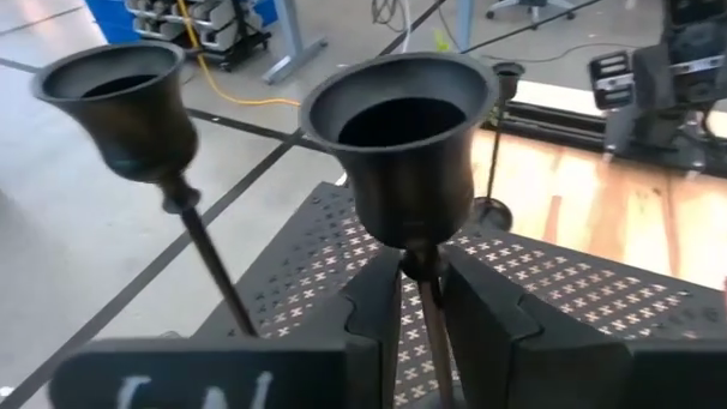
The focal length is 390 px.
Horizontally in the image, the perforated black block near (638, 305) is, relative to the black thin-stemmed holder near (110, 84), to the right.
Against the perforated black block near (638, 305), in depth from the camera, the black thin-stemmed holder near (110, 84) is closer.
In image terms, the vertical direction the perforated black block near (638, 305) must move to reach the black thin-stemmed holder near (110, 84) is up.
